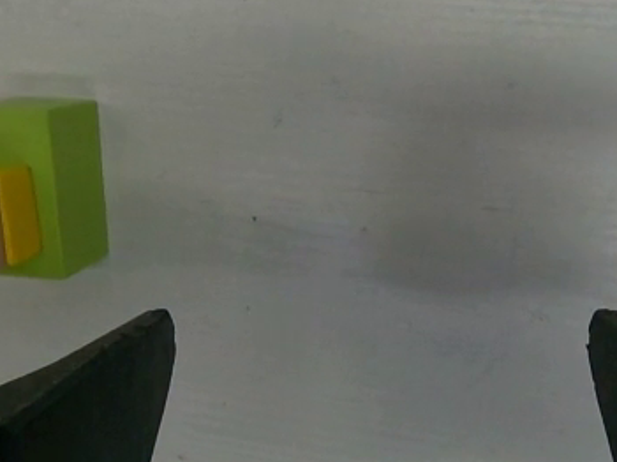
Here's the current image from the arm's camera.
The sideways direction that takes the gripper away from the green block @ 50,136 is right.
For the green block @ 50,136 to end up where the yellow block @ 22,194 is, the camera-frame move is 0.7 cm to the left, 1.6 cm down and 0.2 cm back.
